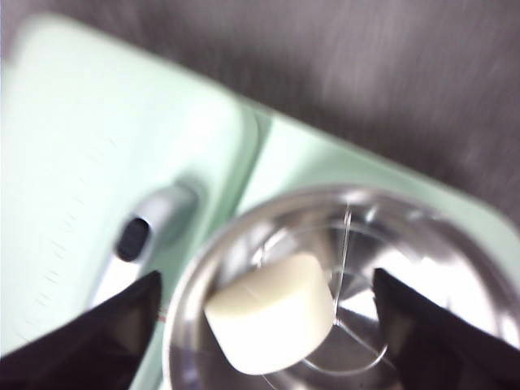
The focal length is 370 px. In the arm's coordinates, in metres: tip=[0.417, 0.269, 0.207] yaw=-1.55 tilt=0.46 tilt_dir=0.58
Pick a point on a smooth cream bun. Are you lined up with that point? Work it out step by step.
Smooth cream bun: pixel (273, 321)
Going straight down, the gripper lands at: (296, 257)
Gap right in the picture ≈ -0.007 m
Gap up in the picture ≈ -0.025 m
Picture right, in the arm's axes = (cos(yaw), sin(yaw)) = (cos(-1.55), sin(-1.55)) = (0.021, -1.000)
Picture up, in the arm's axes = (-sin(yaw), cos(yaw)) = (1.000, 0.021)
Move = gap right × picture right + gap up × picture up = -0.007 × (0.021, -1.000) + (-0.025) × (1.000, 0.021) = (-0.025, 0.006) m
Goal = tip + move = (0.417, 0.269) + (-0.025, 0.006) = (0.392, 0.275) m
Distance to move = √((-0.025)² + 0.006²) = 0.026 m
Lined up (within 0.02 m)? 0.026 ≥ 0.02, so no
